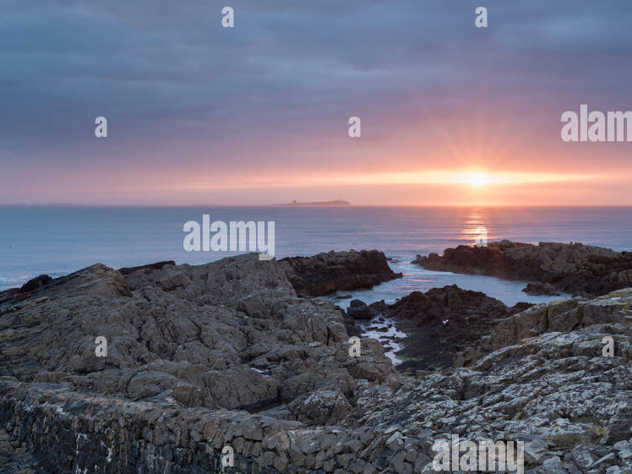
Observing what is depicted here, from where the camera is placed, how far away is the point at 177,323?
29.1 meters

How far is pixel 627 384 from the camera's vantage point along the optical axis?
11.5 meters

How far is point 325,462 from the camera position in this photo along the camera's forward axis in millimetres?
12314

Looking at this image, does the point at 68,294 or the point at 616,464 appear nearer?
the point at 616,464

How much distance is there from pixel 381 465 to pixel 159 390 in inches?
456

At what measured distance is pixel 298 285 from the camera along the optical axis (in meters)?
60.3

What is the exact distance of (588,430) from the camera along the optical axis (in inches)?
409

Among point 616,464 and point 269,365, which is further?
point 269,365

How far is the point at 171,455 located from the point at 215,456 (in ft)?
4.87

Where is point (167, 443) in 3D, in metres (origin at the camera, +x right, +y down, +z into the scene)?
(-3.59, 5.00, 15.06)

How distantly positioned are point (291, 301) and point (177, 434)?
2194cm

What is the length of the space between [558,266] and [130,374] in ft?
193

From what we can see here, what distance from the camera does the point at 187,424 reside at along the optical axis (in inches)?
591

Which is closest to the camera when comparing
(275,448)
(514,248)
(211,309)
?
(275,448)

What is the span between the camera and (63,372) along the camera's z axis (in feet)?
77.4

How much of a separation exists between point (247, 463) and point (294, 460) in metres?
1.28

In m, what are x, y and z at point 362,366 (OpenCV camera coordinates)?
(1.72, 5.02, 25.14)

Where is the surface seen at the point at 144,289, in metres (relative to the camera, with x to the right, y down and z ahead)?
(-9.68, 2.94, 35.24)

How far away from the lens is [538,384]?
494 inches

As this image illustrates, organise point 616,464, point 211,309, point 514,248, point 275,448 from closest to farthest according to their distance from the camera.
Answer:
point 616,464
point 275,448
point 211,309
point 514,248

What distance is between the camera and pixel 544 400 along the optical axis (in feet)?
38.4

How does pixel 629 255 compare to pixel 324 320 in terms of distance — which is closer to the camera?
pixel 324 320

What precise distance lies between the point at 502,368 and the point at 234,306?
77.7 ft
